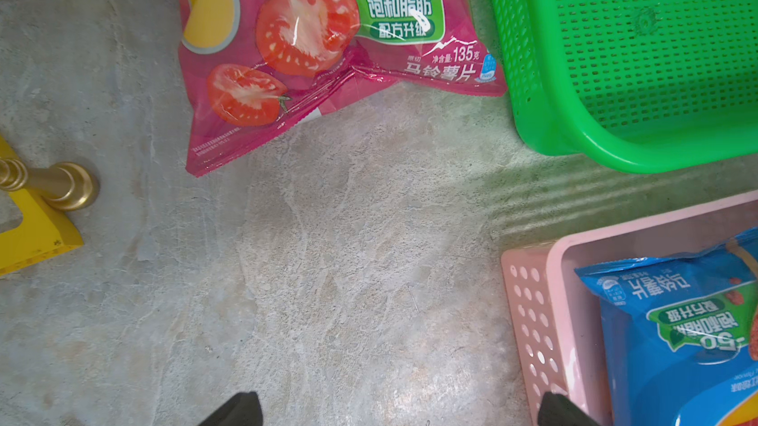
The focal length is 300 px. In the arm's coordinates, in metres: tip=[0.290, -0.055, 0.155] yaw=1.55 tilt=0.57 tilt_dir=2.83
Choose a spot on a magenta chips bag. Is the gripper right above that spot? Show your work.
Magenta chips bag: pixel (307, 42)
Spot straight below the gripper: (368, 314)
Error right in the picture ≈ -0.039 m
Error up in the picture ≈ 0.145 m
Picture right, in the arm's axes = (cos(yaw), sin(yaw)) = (cos(1.55), sin(1.55)) = (0.021, 1.000)
Picture up, in the arm's axes = (-sin(yaw), cos(yaw)) = (-1.000, 0.021)
Move = error right × picture right + error up × picture up = -0.039 × (0.021, 1.000) + 0.145 × (-1.000, 0.021) = (-0.146, -0.036) m
Target = tip + move = (0.290, -0.055) + (-0.146, -0.036) = (0.144, -0.091) m
Distance to move = √((-0.146)² + (-0.036)²) = 0.150 m
Lined up (within 0.02 m)? 0.150 ≥ 0.02, so no
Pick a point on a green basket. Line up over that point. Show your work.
Green basket: pixel (589, 135)
Spot straight below the gripper: (368, 314)
Error right in the picture ≈ 0.109 m
Error up in the picture ≈ 0.102 m
Picture right, in the arm's axes = (cos(yaw), sin(yaw)) = (cos(1.55), sin(1.55)) = (0.021, 1.000)
Picture up, in the arm's axes = (-sin(yaw), cos(yaw)) = (-1.000, 0.021)
Move = error right × picture right + error up × picture up = 0.109 × (0.021, 1.000) + 0.102 × (-1.000, 0.021) = (-0.100, 0.111) m
Target = tip + move = (0.290, -0.055) + (-0.100, 0.111) = (0.190, 0.056) m
Distance to move = √((-0.100)² + 0.111²) = 0.149 m
Lined up before the move (within 0.02 m)? 0.149 ≥ 0.02, so no
